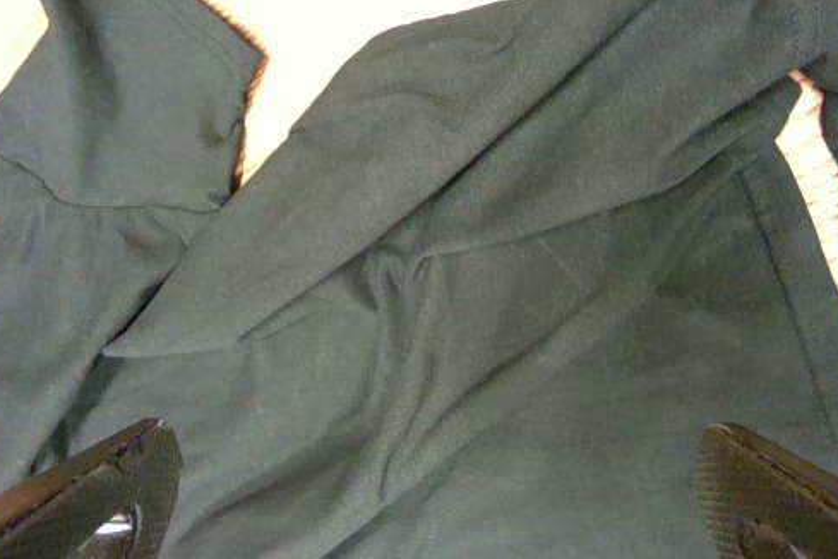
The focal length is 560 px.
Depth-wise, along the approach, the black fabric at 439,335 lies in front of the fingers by 15.4 cm.
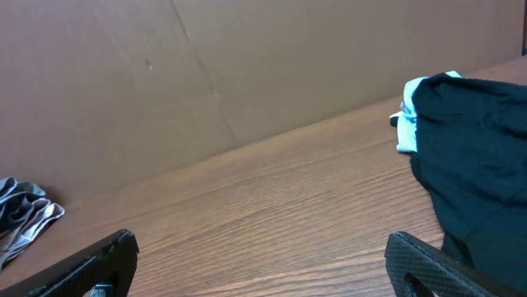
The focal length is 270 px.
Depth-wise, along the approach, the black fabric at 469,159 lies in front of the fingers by 20.7 cm.
